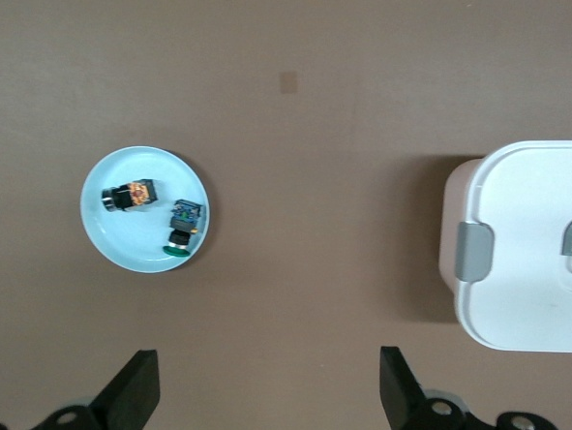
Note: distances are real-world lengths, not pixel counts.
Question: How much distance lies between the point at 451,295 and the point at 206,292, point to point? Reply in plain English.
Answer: That's roughly 0.376m.

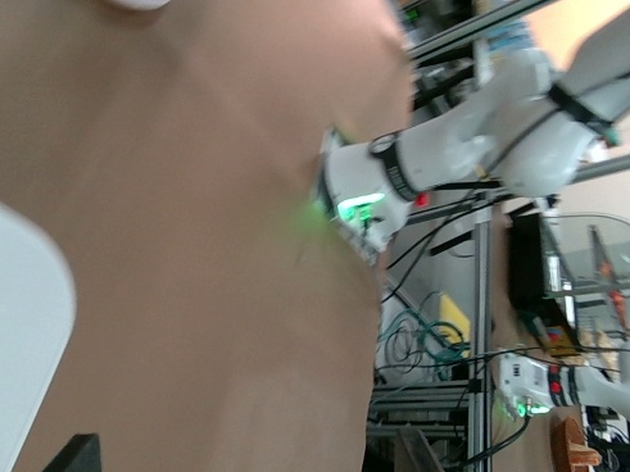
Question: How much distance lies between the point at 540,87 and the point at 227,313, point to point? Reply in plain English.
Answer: That's roughly 0.533m.

